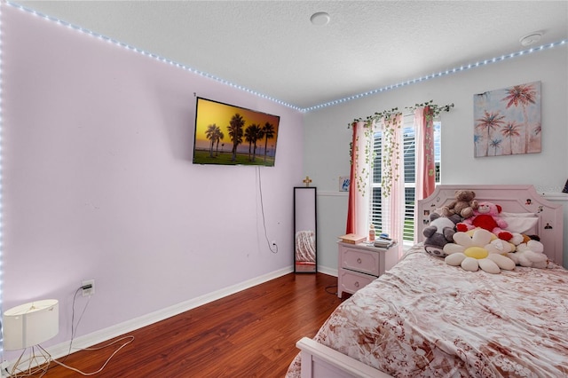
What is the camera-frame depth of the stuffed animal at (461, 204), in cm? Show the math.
Edges: (442, 207), (476, 207)
Actual size parallel to the image plane ~ 32.6 cm
Apparent size = 476 - 442 = 34 px
Focal length ~ 260 px
Depth = focal length * actual size / apparent size = 260 * 32.6 / 34 = 249.3 cm
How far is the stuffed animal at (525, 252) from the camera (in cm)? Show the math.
Edges: (507, 256), (546, 256)
Actual size parallel to the image plane ~ 30.7 cm
Apparent size = 546 - 507 = 39 px
Depth = focal length * actual size / apparent size = 260 * 30.7 / 39 = 204.7 cm
